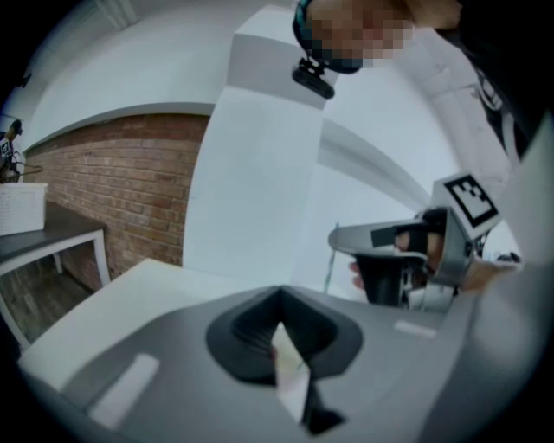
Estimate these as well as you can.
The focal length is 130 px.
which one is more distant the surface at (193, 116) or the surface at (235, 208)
surface at (193, 116)

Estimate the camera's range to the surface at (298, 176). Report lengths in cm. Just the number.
43.8

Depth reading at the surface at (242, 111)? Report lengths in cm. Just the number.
37.0

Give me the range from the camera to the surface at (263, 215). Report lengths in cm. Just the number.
43.4

